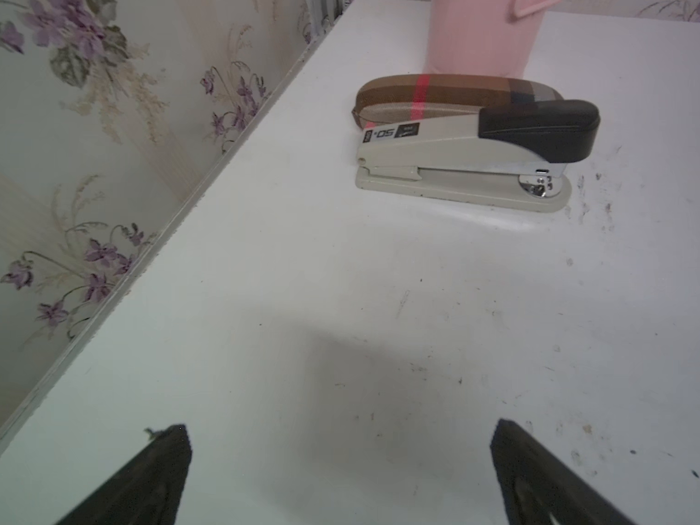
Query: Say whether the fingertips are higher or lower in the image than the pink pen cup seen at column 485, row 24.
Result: The fingertips are lower in the image.
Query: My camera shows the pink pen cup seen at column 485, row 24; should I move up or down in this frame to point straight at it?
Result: Up, in the image.
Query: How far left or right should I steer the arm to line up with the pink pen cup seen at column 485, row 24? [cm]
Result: 10.5 cm right to line up with the pink pen cup seen at column 485, row 24.
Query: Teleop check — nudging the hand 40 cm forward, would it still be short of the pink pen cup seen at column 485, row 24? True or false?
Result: False
